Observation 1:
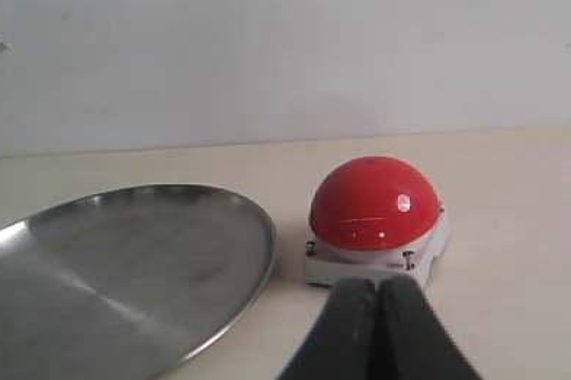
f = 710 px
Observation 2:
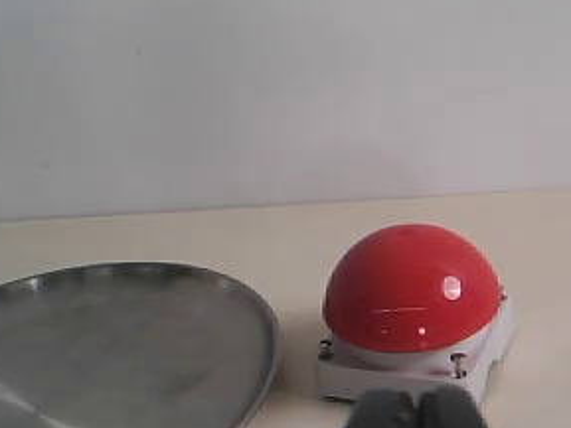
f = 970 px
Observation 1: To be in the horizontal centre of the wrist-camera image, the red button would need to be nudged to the left.
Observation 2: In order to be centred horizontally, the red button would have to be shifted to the left.
